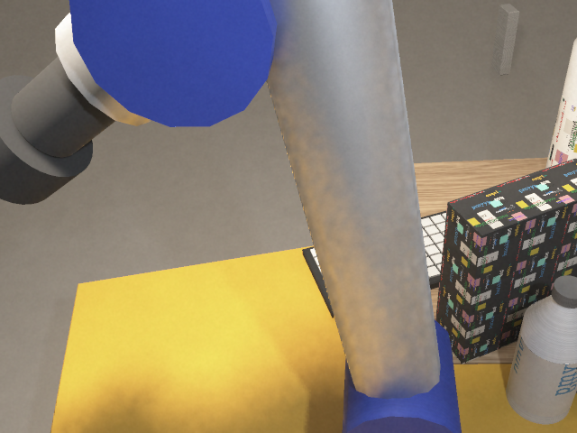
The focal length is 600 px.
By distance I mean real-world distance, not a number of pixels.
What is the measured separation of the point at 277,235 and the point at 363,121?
1.589 meters

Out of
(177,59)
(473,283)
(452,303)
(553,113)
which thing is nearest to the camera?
(177,59)

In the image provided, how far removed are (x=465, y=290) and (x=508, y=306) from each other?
67mm

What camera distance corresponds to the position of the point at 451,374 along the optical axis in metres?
0.498

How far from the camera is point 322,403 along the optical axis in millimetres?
695

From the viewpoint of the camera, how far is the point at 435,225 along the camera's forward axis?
0.889m

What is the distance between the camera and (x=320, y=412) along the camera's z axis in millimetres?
687

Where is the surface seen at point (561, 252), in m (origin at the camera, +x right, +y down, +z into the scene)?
(0.297, 0.039, 0.654)

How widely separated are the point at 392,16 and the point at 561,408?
1.659ft

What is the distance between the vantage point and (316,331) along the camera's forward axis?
77.7cm

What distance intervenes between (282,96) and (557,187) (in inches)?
16.77

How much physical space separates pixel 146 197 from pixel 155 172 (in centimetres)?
14.6

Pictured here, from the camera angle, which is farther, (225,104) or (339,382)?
(339,382)

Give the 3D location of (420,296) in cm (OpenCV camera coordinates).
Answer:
(9.0, 5.4, 40.8)

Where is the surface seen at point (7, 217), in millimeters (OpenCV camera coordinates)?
(-980, 5, 2094)

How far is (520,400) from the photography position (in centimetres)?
64.8

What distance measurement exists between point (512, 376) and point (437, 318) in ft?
0.381

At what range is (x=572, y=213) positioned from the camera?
619 millimetres

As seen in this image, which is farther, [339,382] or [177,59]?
[339,382]

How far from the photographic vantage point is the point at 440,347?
508 millimetres

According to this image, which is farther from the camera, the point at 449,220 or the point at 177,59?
the point at 449,220

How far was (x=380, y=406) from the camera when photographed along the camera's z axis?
0.459 m

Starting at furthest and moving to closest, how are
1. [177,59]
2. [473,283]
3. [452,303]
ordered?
[452,303], [473,283], [177,59]
